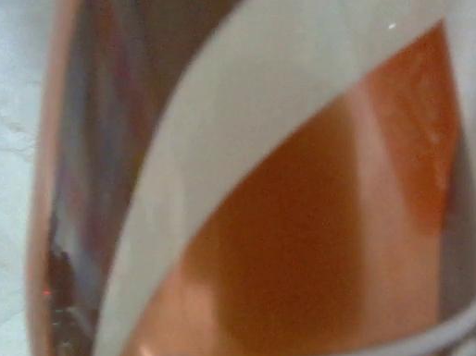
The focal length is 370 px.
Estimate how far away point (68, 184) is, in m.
0.078
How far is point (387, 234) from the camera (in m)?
0.070
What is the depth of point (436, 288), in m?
0.073
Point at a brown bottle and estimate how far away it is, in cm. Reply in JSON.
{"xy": [256, 272], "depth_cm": 7.1}
